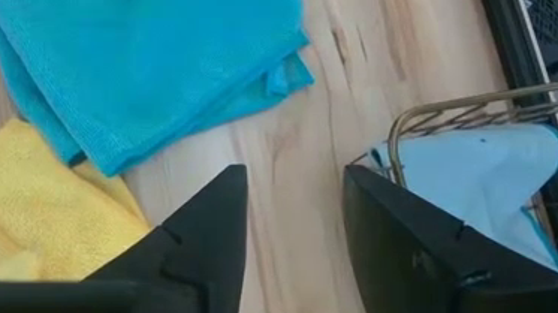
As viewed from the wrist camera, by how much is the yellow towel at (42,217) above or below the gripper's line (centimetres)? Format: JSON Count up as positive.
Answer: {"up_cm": -12}
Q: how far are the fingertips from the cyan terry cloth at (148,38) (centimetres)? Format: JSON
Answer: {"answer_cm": 24}
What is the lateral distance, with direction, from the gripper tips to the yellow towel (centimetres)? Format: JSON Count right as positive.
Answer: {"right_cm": -14}
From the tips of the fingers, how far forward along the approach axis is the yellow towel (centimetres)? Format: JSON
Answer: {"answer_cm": 16}
